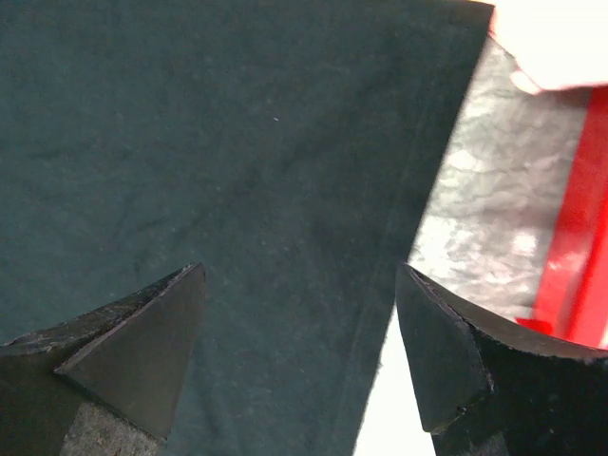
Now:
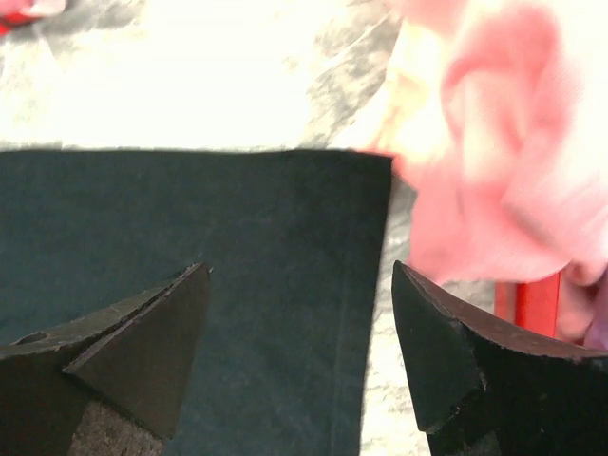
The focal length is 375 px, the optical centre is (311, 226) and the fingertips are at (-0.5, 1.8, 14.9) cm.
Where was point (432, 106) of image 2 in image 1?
out of view
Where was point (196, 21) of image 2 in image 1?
out of view
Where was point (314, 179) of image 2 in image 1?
[406, 29]
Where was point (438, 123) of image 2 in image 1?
out of view
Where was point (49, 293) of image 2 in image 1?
[109, 126]
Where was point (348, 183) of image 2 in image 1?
[440, 37]
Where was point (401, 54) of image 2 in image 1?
out of view
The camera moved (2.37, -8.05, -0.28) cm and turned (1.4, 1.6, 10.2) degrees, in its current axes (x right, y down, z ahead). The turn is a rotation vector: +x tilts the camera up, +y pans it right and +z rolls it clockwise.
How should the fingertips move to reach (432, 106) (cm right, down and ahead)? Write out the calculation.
Match in image 1: out of view, so can't triangulate
Depth ≈ 17.3 cm
Right of the camera = (x - centre x) · depth / focal length = (432 - 311) · 17.3 / 375 = 5.6 cm
Down from the camera = (y - centre y) · depth / focal length = (106 - 226) · 17.3 / 375 = -5.5 cm
From the fingertips = (right, down, depth) - fingertips = (5.6, -5.5, 17.3) - (-0.5, 1.8, 14.9) = (6.1, -7.3, 2.4) cm
Between the fingers? no
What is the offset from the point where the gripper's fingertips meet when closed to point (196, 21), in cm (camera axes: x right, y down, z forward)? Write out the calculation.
Match in image 1: out of view, so can't triangulate
Depth ≈ 18.6 cm
Right of the camera ≈ -5.8 cm
Down from the camera ≈ -10.3 cm
From the fingertips = (right, down, depth) - fingertips = (-5.8, -10.3, 18.6) - (-0.5, 1.8, 14.9) = (-5.3, -12.1, 3.7) cm
Between the fingers? no
